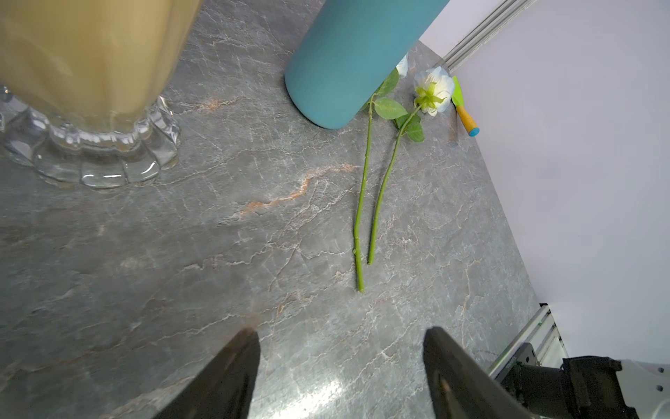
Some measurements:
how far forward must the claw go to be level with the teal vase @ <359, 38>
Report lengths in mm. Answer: 194 millimetres from the fingertips.
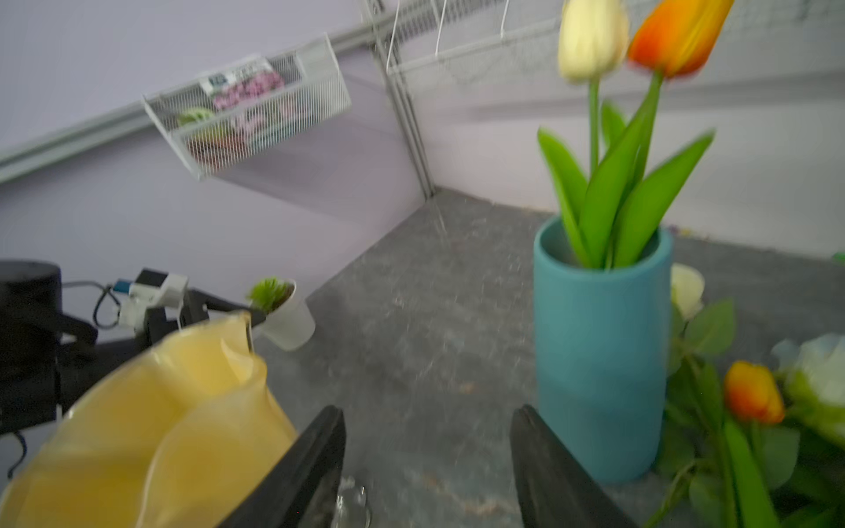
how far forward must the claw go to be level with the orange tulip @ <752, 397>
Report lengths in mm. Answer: 102 millimetres from the fingertips.
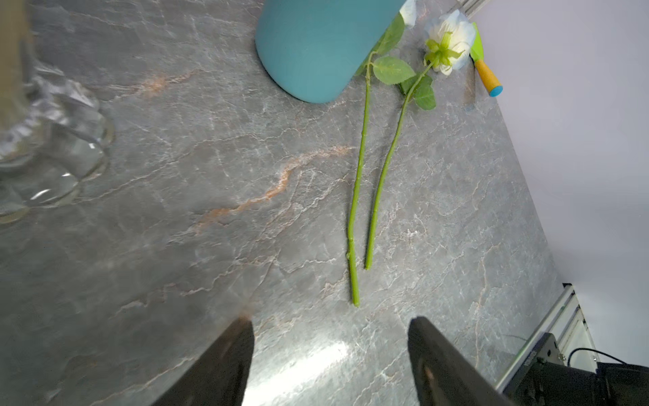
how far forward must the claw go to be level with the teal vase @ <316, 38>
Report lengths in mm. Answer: 149 millimetres from the fingertips.
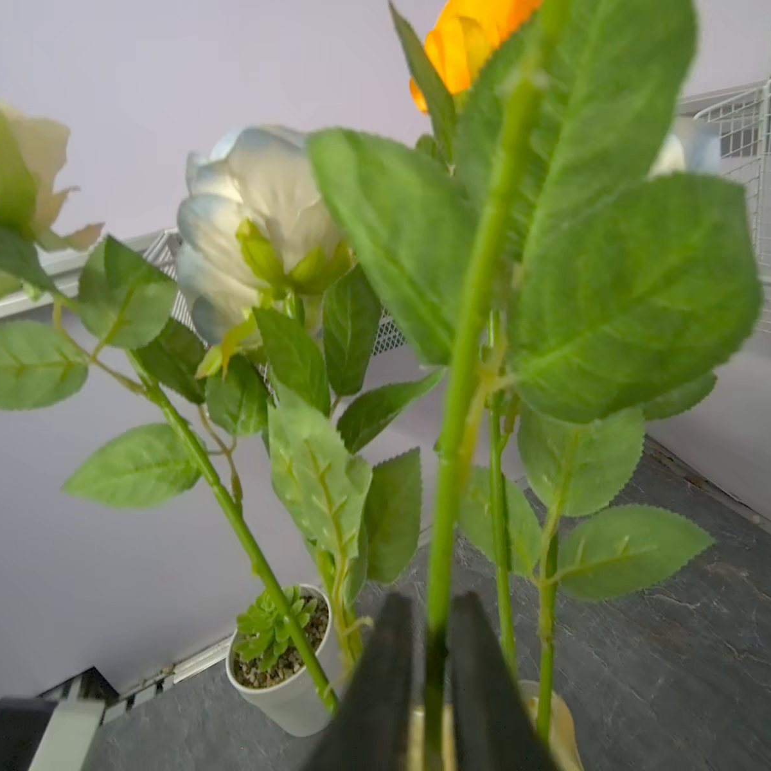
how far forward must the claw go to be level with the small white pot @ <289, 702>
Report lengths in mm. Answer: 134 millimetres from the fingertips.
